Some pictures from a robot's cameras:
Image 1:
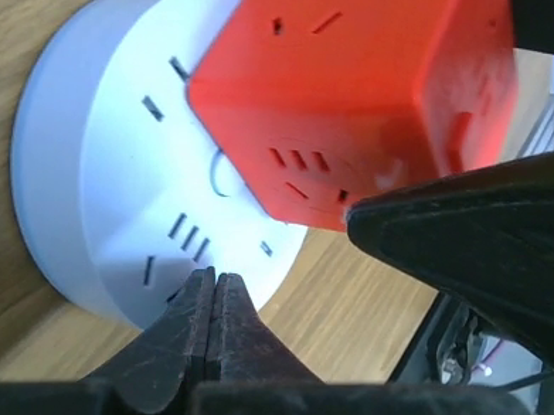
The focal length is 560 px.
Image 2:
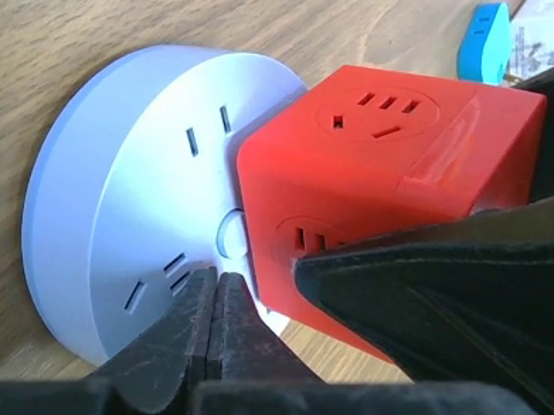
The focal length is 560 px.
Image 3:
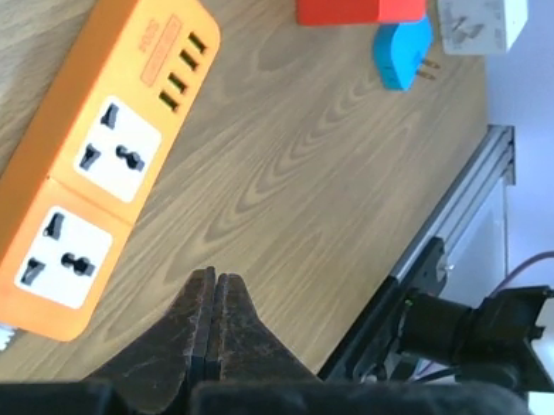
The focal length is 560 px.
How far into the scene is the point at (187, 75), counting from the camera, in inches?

9.8 in or so.

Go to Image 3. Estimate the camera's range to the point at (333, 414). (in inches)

Depth: 1.3 in.

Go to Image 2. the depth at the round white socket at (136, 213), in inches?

Somewhere near 4.9 in.

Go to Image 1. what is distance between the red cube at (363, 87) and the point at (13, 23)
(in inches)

Around 3.3 in.

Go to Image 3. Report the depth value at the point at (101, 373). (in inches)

Estimated at 3.2 in.

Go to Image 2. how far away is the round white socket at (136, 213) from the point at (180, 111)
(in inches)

It comes to 1.0 in.

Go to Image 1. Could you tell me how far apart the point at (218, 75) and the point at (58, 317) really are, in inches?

Estimated: 3.1 in.

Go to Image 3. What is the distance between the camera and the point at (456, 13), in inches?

Roughly 20.2 in from the viewpoint.

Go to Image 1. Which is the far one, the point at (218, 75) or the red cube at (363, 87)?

The point at (218, 75) is the farther one.

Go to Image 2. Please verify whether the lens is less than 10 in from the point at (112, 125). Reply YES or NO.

YES.

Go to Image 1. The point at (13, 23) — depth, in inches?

Depth: 5.0 in.

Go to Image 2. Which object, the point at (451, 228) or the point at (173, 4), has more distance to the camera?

The point at (173, 4).

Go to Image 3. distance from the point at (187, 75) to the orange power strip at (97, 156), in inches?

Somewhere around 2.3 in.

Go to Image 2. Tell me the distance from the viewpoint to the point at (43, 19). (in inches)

Depth: 5.2 in.

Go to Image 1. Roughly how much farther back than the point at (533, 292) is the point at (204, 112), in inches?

Looks like 1.2 in.

